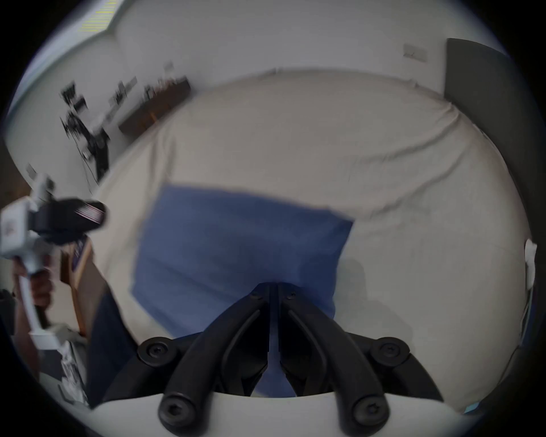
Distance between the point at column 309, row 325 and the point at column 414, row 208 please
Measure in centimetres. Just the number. 20.3
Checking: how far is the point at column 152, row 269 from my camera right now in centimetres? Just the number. 18.8
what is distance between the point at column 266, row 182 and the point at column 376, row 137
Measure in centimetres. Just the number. 23.6
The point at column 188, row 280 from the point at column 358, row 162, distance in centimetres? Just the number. 29.0
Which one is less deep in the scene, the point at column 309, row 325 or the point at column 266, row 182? point at column 309, row 325
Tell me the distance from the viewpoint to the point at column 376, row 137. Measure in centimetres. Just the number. 24.9
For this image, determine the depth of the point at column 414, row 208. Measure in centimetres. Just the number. 15.8
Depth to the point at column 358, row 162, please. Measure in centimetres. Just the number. 22.1
